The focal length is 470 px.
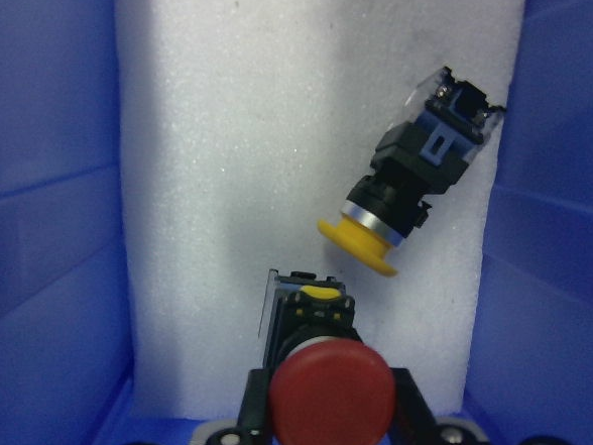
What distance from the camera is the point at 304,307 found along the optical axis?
16.3 cm

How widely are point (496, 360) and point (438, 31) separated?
147 millimetres

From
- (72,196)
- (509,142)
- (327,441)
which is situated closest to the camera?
(327,441)

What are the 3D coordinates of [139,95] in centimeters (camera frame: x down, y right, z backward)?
(-5.3, -6.6, -19.7)

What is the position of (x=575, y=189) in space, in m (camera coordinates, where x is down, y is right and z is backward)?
(-0.012, 0.097, -0.164)

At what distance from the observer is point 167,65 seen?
7.69 inches

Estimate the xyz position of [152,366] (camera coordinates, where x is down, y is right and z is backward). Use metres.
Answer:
(0.068, -0.068, -0.218)

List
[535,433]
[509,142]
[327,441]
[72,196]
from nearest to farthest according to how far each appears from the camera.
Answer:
[327,441]
[72,196]
[535,433]
[509,142]

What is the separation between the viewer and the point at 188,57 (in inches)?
7.69

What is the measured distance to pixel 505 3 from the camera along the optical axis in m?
0.201

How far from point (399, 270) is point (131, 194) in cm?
12.7

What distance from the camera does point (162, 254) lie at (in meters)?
0.209

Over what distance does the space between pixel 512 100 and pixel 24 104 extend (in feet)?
0.617

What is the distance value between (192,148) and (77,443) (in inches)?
4.88

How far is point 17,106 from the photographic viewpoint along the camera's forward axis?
126mm

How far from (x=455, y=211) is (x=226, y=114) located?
11.3cm

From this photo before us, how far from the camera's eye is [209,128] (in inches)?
7.91

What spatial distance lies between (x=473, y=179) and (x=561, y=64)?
5.9cm

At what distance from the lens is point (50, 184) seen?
146 millimetres

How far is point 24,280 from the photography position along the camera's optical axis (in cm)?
13.1

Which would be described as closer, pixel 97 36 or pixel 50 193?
pixel 50 193

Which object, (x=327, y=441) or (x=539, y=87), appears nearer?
(x=327, y=441)

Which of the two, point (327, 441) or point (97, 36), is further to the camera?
point (97, 36)
